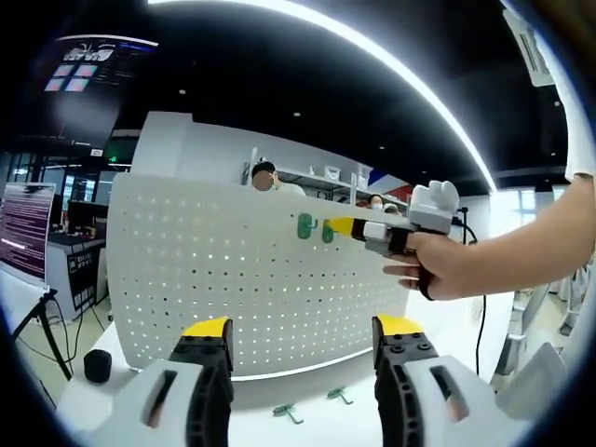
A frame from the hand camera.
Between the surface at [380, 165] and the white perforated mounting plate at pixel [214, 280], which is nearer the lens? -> The white perforated mounting plate at pixel [214, 280] is nearer.
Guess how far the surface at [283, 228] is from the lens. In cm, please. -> Roughly 33.0 centimetres from the viewpoint.
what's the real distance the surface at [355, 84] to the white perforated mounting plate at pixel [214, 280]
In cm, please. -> About 242.4 centimetres apart.
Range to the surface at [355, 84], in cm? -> 178.2 centimetres, roughly.
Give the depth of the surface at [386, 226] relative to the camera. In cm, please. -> It's about 25.0 centimetres away.
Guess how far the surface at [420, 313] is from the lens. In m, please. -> Somewhere near 0.681 metres.
